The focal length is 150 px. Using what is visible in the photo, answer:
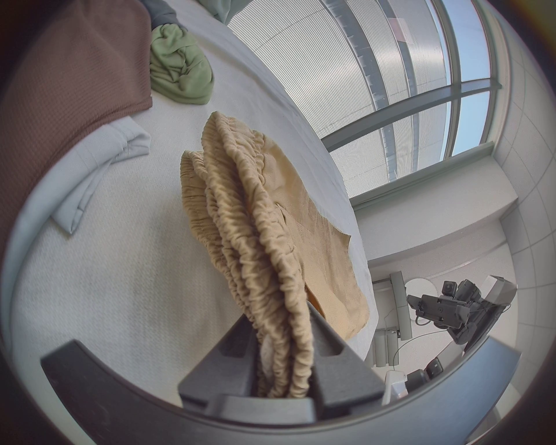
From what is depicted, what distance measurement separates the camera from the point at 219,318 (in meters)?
0.093

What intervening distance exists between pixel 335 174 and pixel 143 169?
3.522ft

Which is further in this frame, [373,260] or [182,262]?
[373,260]

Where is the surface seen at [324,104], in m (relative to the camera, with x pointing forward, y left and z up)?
(1.006, -0.386, 0.975)

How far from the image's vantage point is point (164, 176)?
93 mm

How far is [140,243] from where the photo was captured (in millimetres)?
70

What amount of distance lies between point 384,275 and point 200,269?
2.753 m

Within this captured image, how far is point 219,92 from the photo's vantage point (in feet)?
0.579

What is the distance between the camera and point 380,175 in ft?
5.196

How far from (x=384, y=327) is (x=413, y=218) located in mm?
1777

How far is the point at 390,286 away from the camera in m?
1.886

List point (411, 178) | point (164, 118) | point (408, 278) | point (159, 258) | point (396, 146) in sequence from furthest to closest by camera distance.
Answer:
point (408, 278) → point (411, 178) → point (396, 146) → point (164, 118) → point (159, 258)

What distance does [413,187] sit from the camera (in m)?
1.540

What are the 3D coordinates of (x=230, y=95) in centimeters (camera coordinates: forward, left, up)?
(20.0, 8.0, 21.5)

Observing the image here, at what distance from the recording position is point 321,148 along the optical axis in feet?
2.956

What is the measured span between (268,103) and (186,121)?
1.003 feet

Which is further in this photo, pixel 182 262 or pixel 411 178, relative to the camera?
pixel 411 178

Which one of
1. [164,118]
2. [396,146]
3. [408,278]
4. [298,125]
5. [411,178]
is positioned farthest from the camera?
[408,278]

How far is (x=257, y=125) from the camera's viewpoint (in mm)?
236

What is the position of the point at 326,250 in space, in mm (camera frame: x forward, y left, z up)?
(278, -93, -53)

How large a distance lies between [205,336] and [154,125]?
17.0 cm

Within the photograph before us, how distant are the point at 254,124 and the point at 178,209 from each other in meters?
0.212

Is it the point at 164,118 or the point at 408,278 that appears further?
the point at 408,278
